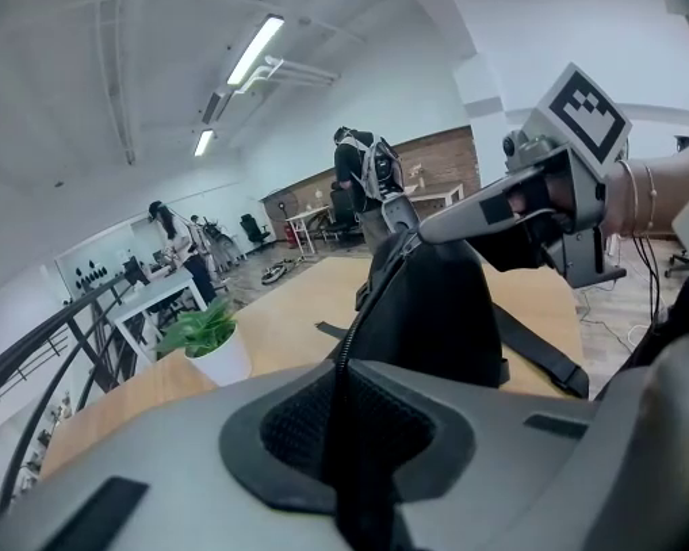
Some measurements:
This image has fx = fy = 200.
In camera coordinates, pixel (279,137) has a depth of 12 feet.
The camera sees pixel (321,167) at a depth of 12 feet.
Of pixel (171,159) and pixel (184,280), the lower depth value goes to pixel (184,280).
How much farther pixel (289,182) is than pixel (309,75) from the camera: 7 feet.
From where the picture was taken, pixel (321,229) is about 13 feet away.
